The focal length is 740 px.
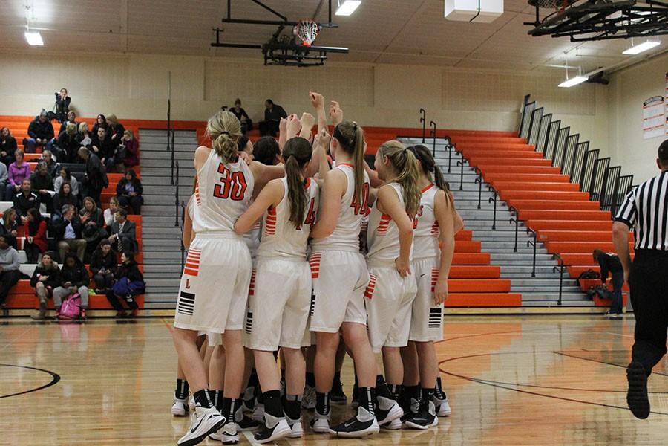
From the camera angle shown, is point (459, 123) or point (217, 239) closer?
point (217, 239)

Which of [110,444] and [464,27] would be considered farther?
[464,27]

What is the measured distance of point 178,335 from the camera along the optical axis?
14.7ft

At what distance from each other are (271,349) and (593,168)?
1841 cm

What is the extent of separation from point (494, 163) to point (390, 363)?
55.3 feet

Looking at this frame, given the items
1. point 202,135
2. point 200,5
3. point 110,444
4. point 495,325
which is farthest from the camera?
point 202,135

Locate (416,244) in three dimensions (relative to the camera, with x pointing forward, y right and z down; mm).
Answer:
(5145, 570, 152)

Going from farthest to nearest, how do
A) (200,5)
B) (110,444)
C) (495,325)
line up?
(200,5), (495,325), (110,444)

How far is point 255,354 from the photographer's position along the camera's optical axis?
4508mm

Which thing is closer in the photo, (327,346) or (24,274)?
(327,346)

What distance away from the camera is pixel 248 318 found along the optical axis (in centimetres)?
460

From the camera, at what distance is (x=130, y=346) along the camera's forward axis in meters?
9.23

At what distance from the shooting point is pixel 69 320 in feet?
43.2

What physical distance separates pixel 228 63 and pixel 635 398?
1853 cm

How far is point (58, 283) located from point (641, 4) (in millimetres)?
12726

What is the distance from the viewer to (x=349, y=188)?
185 inches

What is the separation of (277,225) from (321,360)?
89 centimetres

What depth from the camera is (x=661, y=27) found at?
11406 millimetres

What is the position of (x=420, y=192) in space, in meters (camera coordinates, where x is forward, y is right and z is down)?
(4.86, 0.57, -0.20)

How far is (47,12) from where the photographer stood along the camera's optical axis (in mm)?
17047

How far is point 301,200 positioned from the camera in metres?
4.54

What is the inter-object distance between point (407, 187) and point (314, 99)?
3.07 feet

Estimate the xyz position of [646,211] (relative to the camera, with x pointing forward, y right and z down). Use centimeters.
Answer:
(485, 205, -8)
